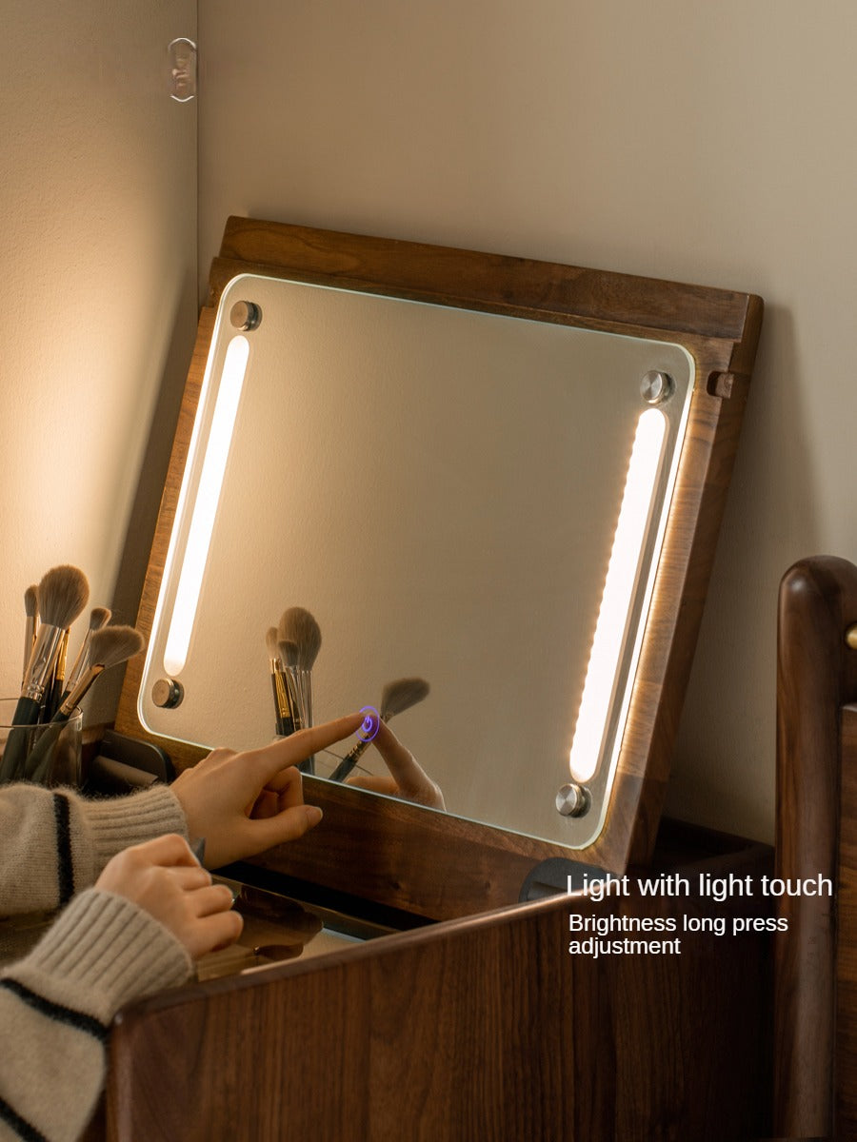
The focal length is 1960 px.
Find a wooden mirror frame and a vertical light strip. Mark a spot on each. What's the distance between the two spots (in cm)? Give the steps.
Wooden mirror frame: at (709, 445), depth ≈ 148.0 cm
Vertical light strip: at (617, 594), depth ≈ 149.7 cm
Difference across the image ≈ 13.1 cm
Depth difference = 149.7 - 148.0 = 1.7 cm
Total distance = sqrt(difference across the image^2 + depth difference^2) = sqrt(13.1^2 + 1.7^2) = 13.2 cm
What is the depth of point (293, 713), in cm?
162.0
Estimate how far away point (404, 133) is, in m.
1.659
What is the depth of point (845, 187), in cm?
145.2
